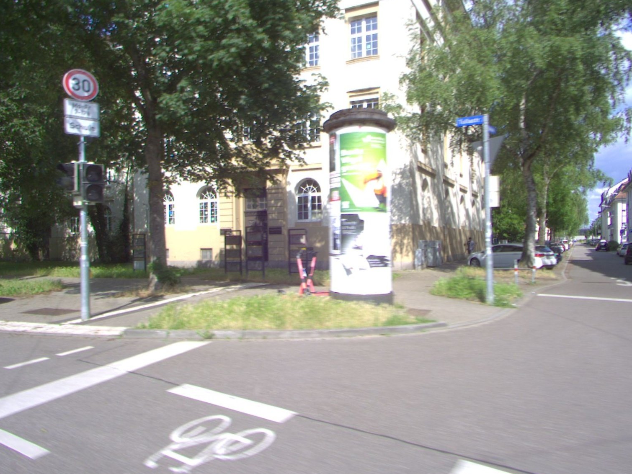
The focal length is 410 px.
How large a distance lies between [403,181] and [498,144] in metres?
10.9

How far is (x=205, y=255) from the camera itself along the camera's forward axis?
83.1 ft

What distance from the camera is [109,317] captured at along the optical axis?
27.6ft

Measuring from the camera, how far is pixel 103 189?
27.5 ft

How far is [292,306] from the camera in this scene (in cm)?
789

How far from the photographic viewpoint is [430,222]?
24.5 m

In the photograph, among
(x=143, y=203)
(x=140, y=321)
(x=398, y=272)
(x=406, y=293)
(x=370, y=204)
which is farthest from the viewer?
(x=143, y=203)

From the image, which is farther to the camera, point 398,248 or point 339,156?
point 398,248

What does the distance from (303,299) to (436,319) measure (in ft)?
8.78

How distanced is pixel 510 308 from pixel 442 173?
59.6 feet

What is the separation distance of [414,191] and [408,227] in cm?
199

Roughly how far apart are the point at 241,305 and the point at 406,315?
3148 millimetres

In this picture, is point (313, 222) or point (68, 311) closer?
point (68, 311)

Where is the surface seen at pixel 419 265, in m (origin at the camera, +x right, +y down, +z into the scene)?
(5.29, 1.39, 20.88)

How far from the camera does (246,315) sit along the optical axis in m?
7.63

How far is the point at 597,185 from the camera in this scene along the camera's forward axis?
38.0 meters

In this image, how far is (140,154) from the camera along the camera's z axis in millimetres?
11884

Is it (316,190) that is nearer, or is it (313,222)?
(313,222)

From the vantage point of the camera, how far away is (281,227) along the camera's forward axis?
22.9 metres

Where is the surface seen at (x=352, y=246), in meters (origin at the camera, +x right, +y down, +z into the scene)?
(0.79, 0.19, 8.87)

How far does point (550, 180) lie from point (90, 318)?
89.0ft

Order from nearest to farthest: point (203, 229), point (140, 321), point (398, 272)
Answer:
1. point (140, 321)
2. point (398, 272)
3. point (203, 229)

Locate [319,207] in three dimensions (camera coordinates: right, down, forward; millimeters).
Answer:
(256, -1805, 26652)
